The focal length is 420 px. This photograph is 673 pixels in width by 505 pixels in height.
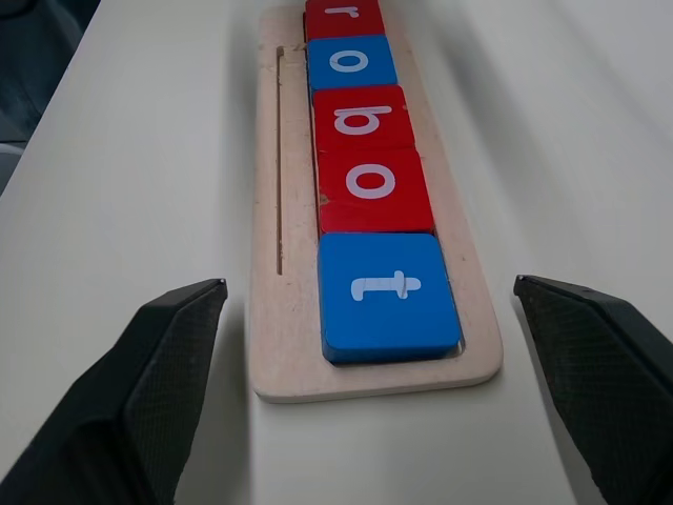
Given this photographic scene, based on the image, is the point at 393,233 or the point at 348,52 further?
the point at 348,52

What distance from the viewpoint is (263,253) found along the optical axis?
0.335ft

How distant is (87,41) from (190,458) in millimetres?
176

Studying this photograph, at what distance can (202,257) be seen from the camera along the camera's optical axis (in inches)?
4.50

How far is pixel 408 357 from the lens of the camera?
8.4 cm

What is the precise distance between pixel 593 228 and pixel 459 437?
72 millimetres

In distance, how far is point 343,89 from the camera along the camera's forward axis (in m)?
0.124

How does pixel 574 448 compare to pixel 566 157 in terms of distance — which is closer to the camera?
pixel 574 448

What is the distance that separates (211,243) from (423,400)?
0.227 feet

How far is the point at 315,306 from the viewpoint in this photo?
0.306 feet

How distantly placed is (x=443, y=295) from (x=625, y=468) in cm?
4.1

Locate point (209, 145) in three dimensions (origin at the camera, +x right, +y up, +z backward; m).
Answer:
(-0.040, 0.035, -0.137)

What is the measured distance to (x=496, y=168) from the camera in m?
0.130

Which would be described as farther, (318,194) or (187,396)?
(318,194)

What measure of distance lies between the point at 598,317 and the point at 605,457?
0.079 ft

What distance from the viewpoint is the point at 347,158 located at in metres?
0.109

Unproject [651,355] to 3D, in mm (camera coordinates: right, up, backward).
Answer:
(48, -15, -61)

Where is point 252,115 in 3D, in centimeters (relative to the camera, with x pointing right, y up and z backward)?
(-2.8, 4.8, -14.5)

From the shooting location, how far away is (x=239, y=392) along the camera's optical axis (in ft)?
0.308

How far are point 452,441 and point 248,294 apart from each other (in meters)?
0.059

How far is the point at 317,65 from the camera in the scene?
13.1cm
